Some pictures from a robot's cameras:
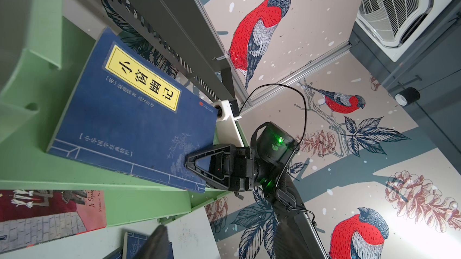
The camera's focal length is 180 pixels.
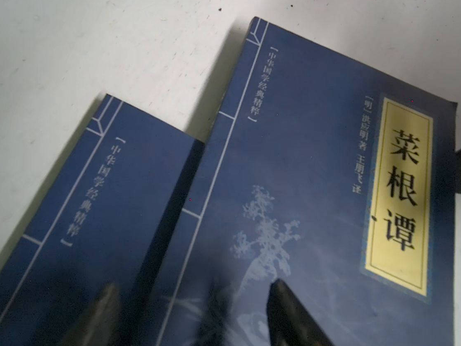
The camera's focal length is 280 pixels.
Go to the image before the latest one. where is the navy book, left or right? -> left
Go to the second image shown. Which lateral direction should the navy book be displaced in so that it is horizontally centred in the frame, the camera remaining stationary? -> left
